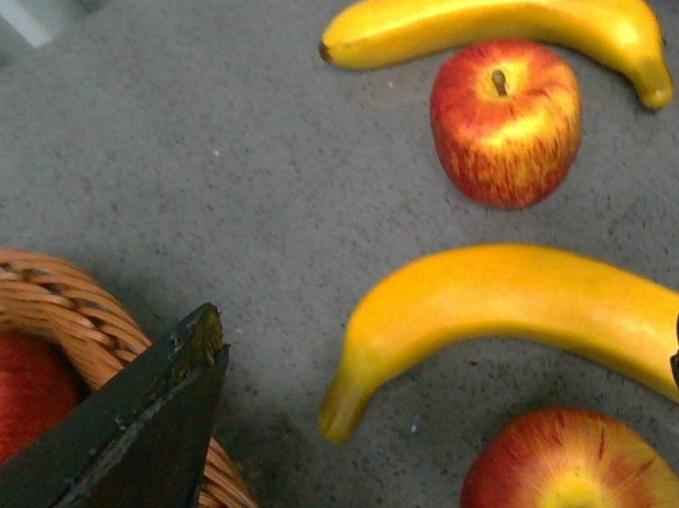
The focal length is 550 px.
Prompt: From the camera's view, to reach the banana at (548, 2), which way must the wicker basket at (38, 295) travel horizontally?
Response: Right.

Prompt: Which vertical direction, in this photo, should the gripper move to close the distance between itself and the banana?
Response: Up.

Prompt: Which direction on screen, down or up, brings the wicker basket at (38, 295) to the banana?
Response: Up.

